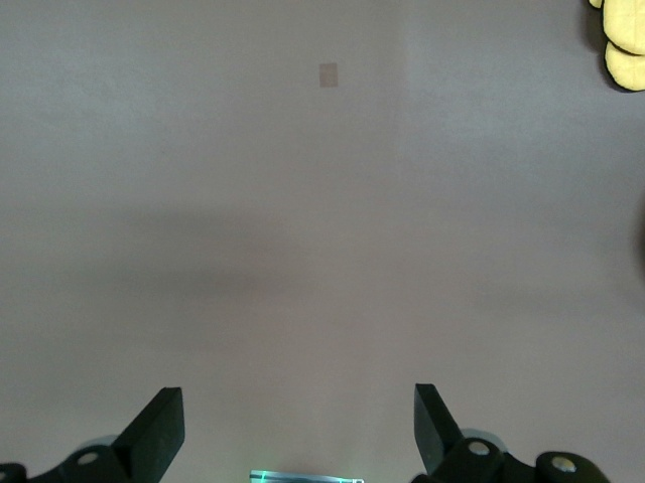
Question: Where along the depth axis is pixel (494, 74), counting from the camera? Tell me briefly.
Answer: 0.508 m from the camera.

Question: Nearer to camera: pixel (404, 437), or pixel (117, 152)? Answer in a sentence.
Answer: Pixel (117, 152) is in front.

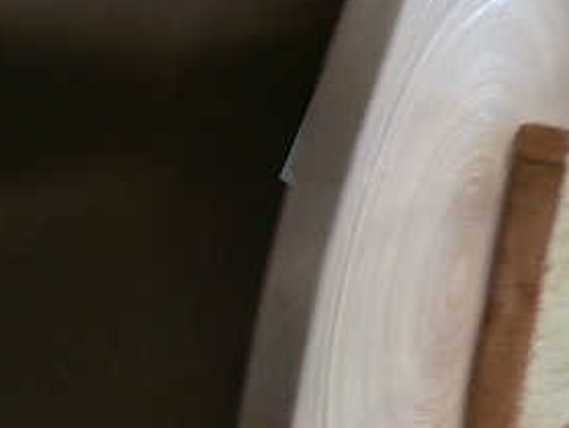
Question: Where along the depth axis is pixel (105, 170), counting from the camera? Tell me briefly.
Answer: 0.180 m from the camera.

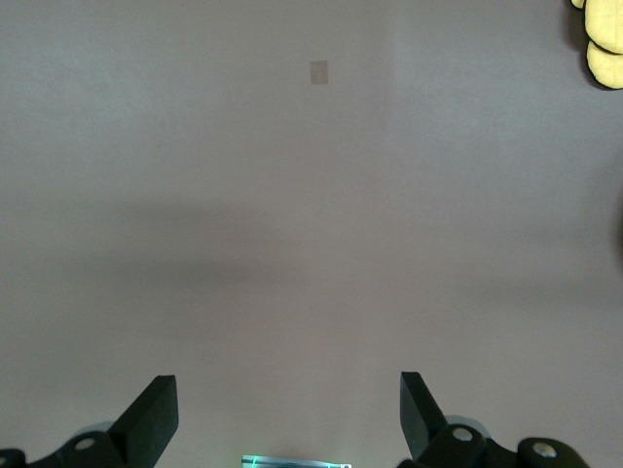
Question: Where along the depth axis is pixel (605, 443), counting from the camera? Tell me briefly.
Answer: 0.630 m from the camera.

